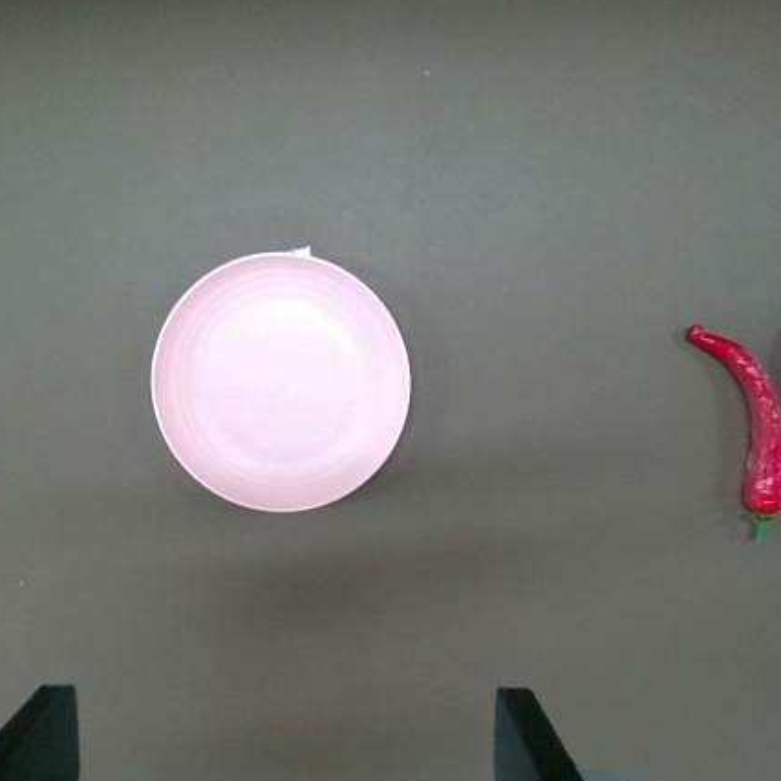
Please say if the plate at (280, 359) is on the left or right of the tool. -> left
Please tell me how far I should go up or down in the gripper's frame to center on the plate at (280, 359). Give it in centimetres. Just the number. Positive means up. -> 8.7
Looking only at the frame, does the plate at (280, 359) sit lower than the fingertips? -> no
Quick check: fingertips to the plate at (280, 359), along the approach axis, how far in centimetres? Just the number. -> 39.5
